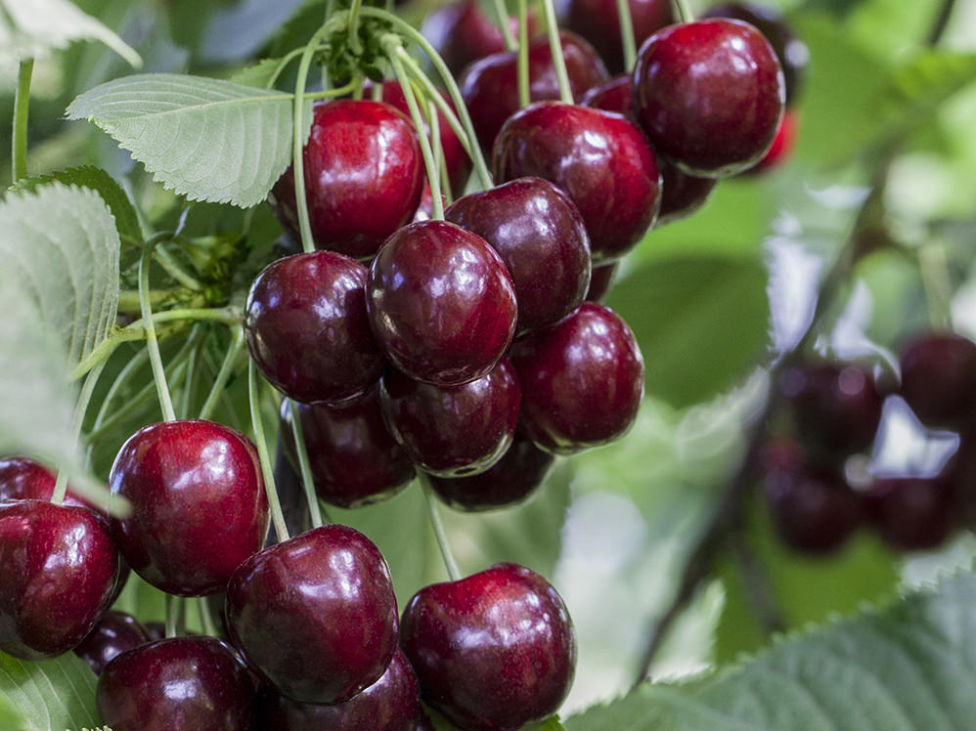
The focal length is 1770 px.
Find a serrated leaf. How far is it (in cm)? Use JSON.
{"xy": [197, 133], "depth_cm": 27.2}
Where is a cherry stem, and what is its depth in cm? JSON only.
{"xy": [264, 457], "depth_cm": 26.3}
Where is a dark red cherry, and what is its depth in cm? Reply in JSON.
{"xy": [189, 503], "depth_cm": 25.0}
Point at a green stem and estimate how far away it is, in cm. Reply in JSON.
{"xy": [21, 121], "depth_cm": 28.7}
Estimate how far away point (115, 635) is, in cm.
27.9
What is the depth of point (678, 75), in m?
0.291
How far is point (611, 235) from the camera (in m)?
0.283
